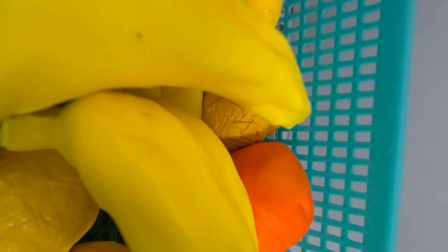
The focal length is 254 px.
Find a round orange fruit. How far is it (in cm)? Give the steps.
Location: (276, 198)
Edges: (262, 143), (292, 245)
Size in the image = √((292 − 262)² + (245 − 143)²) = 106 px
Real size ≈ 6.3 cm
Distance from the camera = focal length × real size / size in the image = 254 × 6.3 / 106 = 15.1 cm
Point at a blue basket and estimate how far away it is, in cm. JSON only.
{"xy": [354, 142], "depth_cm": 17.0}
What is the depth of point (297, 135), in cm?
20.1
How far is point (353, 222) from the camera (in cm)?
17.2
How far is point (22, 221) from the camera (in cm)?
9.8
